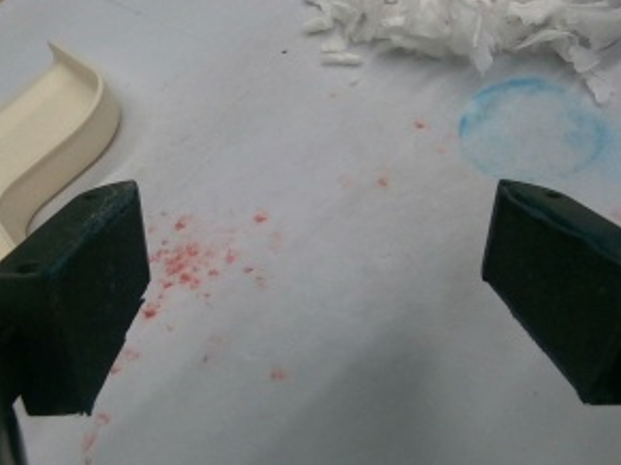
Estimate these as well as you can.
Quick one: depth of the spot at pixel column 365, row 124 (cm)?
18.2 cm
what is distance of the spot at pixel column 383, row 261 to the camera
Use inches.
5.8 in
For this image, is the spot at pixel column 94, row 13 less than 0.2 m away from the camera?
nope
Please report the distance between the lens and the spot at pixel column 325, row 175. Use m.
0.173 m
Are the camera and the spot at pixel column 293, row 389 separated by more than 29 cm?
nope
